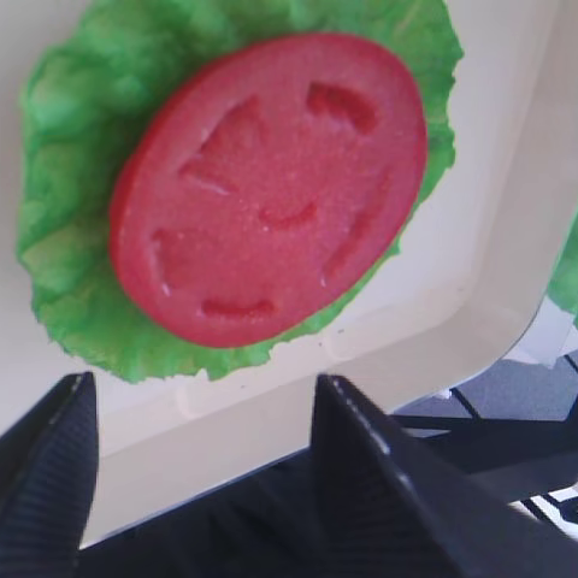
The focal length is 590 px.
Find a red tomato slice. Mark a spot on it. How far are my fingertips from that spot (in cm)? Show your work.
Where the fingertips would meet: pixel (207, 398), depth ≈ 12.1 cm
Red tomato slice: pixel (275, 175), depth ≈ 13.9 cm
Ahead = object depth - fingertip depth = 13.9 - 12.1 = 1.8 cm
Right of the fingertips ≈ 1.6 cm
Down from the fingertips ≈ -4.8 cm
Total distance = √(ahead² + right² + down²) = √(1.8² + 1.6² + (-4.8)²) = 5.4 cm
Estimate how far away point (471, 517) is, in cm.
7.0
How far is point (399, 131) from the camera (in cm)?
14.3
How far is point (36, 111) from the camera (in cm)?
11.2
